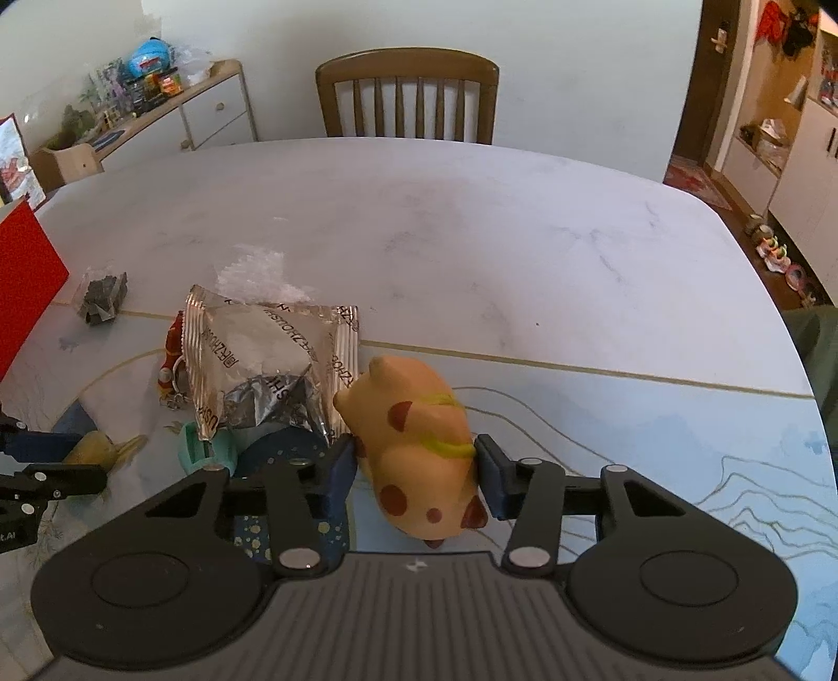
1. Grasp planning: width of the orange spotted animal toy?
1.5 inches.
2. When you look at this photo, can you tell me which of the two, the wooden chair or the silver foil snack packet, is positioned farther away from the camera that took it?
The wooden chair.
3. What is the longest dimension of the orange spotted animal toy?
2.6 inches.
